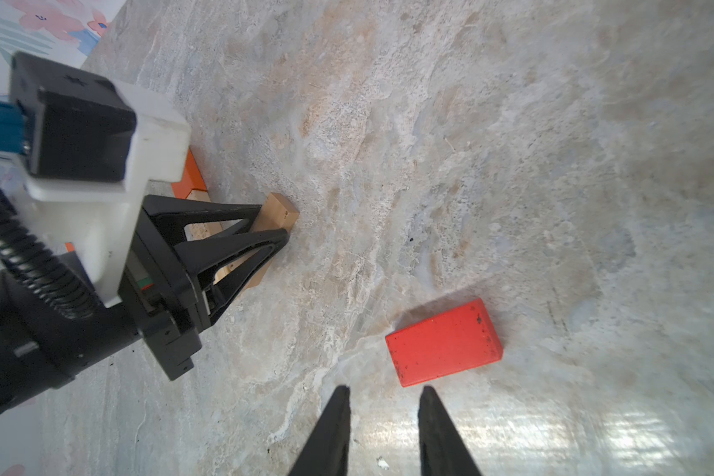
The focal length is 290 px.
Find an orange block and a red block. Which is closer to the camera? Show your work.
Orange block: at (191, 181), depth ~ 27.7 cm
Red block: at (452, 342), depth ~ 15.8 cm
Depths: 15.8 < 27.7
Closer to the camera: red block
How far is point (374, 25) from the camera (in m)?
0.201
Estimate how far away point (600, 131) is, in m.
0.141
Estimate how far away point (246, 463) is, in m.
0.253
